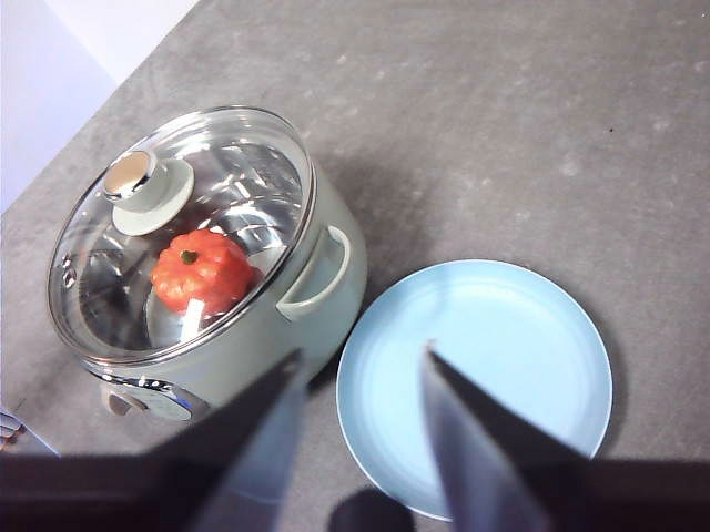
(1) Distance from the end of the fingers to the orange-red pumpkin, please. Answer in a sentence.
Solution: That's about 301 mm.
